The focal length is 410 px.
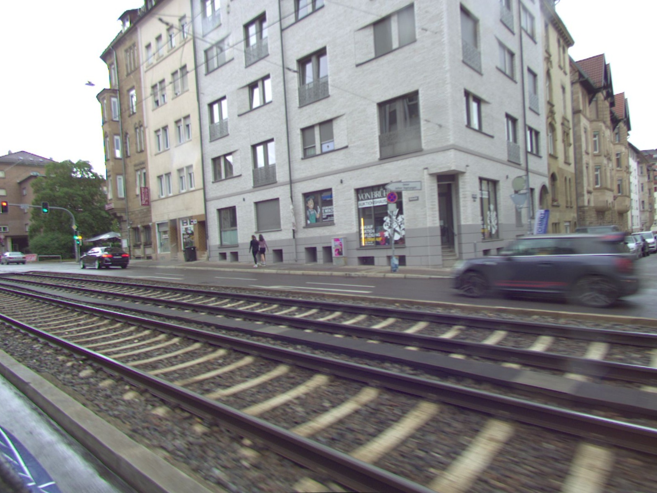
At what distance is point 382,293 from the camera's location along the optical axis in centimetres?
1068

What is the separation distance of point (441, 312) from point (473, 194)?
36.8ft

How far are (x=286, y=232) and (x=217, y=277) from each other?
5306 millimetres

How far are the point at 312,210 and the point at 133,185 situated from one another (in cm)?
2194

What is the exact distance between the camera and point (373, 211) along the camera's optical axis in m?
21.3

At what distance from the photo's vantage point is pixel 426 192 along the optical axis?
1702cm

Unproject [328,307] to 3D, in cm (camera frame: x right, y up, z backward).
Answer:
(0, -125, -871)

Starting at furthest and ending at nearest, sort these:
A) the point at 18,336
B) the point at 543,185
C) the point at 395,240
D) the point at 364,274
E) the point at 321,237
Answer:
the point at 543,185
the point at 321,237
the point at 395,240
the point at 364,274
the point at 18,336

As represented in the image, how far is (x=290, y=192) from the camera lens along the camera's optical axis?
2270cm

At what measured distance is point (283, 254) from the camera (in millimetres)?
23255

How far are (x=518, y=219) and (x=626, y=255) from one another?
16020 millimetres

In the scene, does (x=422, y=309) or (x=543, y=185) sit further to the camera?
(x=543, y=185)

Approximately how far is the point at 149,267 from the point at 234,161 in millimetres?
9864

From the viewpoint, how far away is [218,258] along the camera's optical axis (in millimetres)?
27804

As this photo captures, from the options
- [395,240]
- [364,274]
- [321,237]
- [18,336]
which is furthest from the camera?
[321,237]

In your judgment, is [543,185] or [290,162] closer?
[290,162]

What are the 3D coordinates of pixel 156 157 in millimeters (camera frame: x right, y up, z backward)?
(-13836, 6948, -33236)

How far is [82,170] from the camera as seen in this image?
65360 millimetres

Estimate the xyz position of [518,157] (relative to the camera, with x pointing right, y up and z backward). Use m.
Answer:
(10.51, 4.80, -22.44)

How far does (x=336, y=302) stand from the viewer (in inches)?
369

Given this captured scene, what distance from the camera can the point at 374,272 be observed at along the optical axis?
16.3 metres

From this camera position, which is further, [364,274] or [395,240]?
[395,240]

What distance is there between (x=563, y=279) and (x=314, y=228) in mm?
14692
